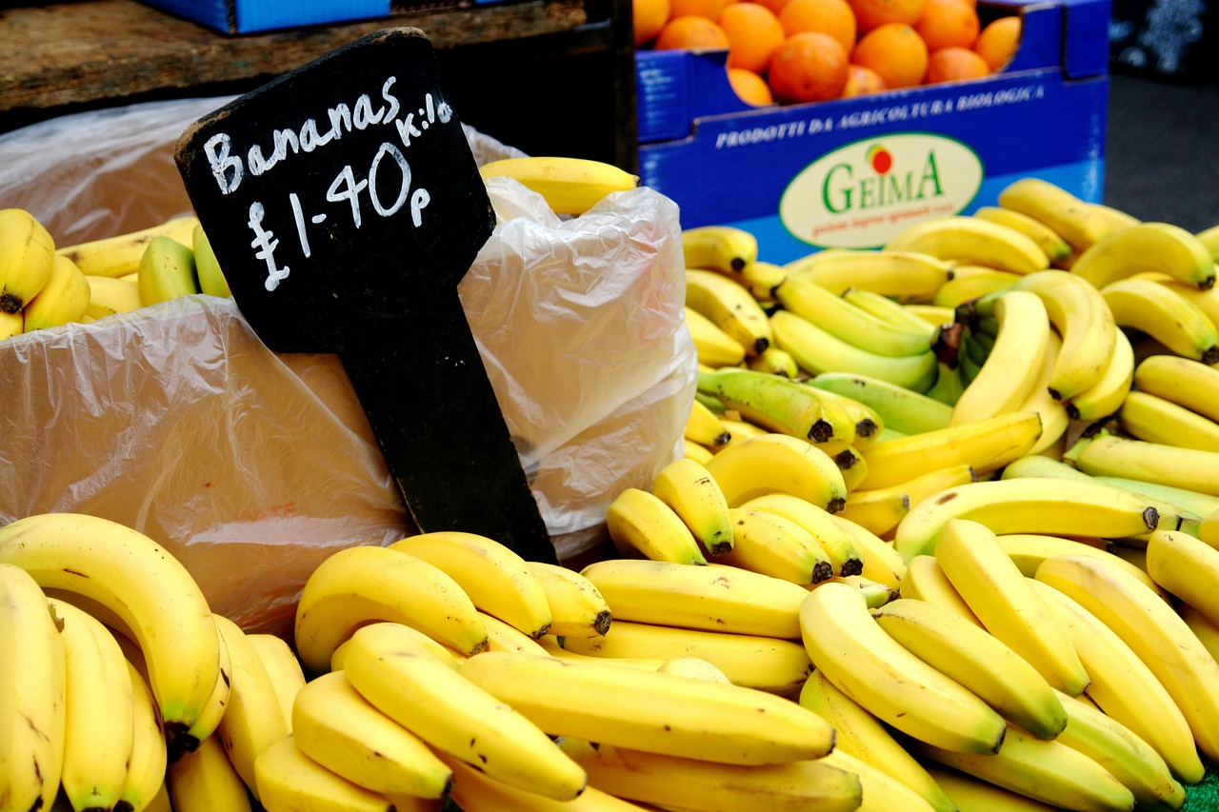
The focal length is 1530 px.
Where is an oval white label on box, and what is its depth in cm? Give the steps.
Location: (879, 189)
Edges: (779, 216), (979, 160)
Apparent size = √((979 - 779)² + (216 - 160)²) = 208 px
Physical size ≈ 20.4 cm
Distance from the camera = focal length · physical size / apparent size = 1530 · 20.4 / 208 = 150.1 cm
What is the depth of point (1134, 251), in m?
1.21
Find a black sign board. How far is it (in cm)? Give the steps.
Location: (369, 263)
Edges: (289, 76), (530, 559)
Apparent size = √((530 - 289)² + (559 - 76)²) = 540 px
Physical size ≈ 30.3 cm
Distance from the camera = focal length · physical size / apparent size = 1530 · 30.3 / 540 = 85.8 cm
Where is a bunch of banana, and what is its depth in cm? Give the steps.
Location: (564, 179)
Edges: (478, 168), (635, 187)
Apparent size = √((635 - 478)² + (187 - 168)²) = 158 px
Physical size ≈ 10.5 cm
Distance from the camera = focal length · physical size / apparent size = 1530 · 10.5 / 158 = 101.7 cm
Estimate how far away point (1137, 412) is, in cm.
109.5
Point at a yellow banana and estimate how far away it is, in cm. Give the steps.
Location: (651, 711)
Edges: (461, 671), (830, 743)
Apparent size = √((830 - 461)² + (743 - 671)²) = 376 px
Physical size ≈ 17.7 cm
Distance from the camera = focal length · physical size / apparent size = 1530 · 17.7 / 376 = 72.0 cm
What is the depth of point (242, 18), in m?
1.06
